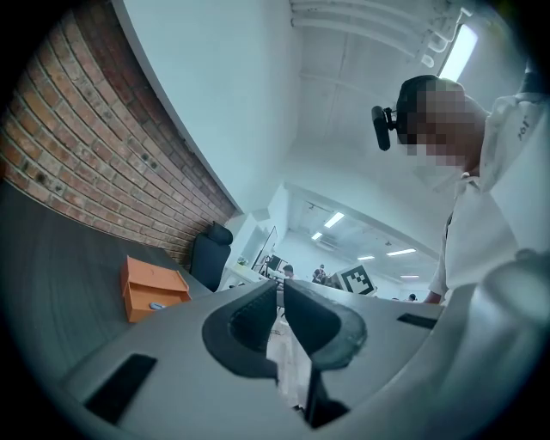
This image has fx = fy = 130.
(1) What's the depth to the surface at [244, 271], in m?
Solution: 1.54 m
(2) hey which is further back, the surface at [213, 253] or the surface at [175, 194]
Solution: The surface at [213, 253]
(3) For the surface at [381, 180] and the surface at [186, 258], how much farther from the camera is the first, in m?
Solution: 0.73 m
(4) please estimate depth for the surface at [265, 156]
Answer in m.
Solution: 1.39 m
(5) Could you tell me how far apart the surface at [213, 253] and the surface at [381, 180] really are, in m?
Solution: 2.58 m
